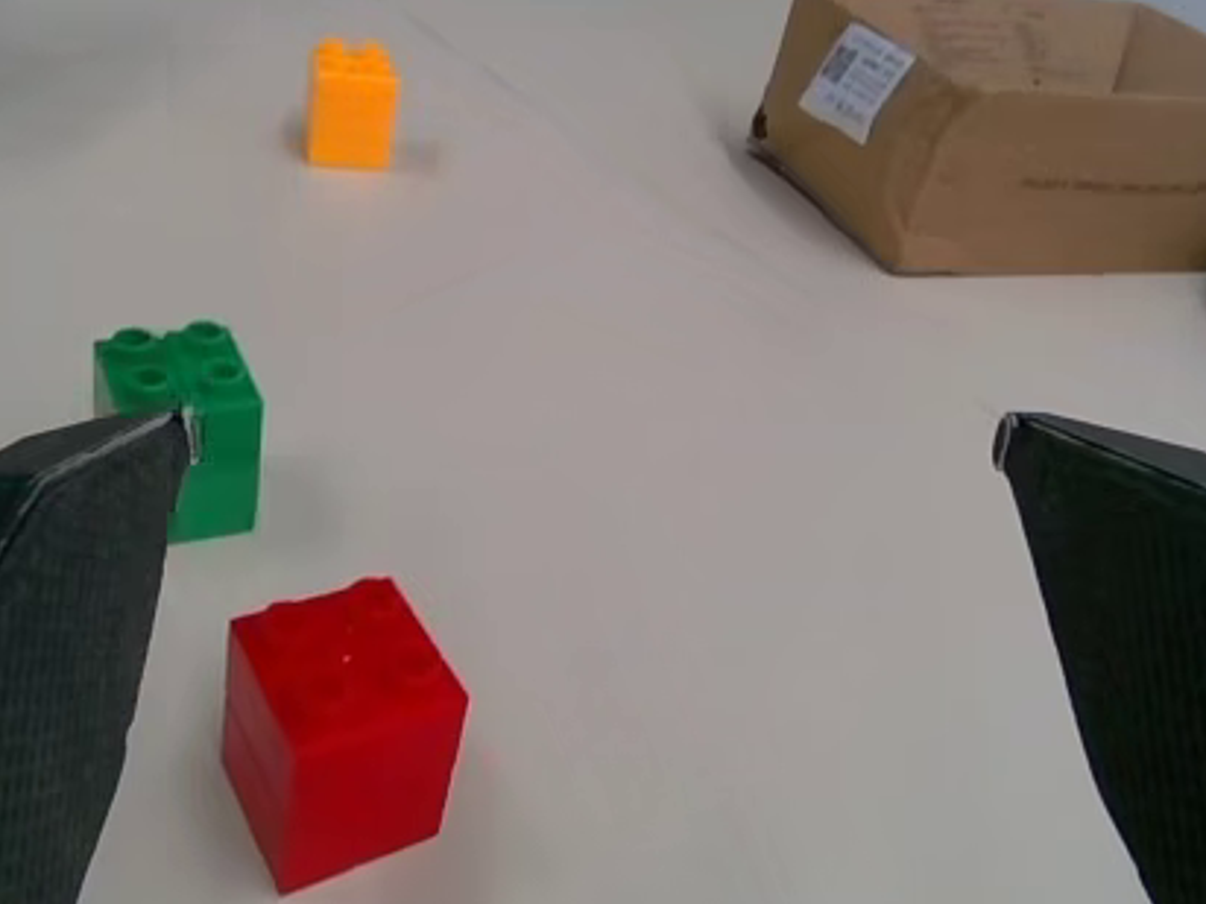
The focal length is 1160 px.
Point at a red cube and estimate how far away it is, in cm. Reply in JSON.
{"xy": [343, 715], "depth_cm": 18.6}
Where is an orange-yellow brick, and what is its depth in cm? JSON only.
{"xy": [355, 80], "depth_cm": 42.8}
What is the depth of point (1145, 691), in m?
0.078
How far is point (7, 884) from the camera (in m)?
0.065
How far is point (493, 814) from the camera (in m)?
0.220
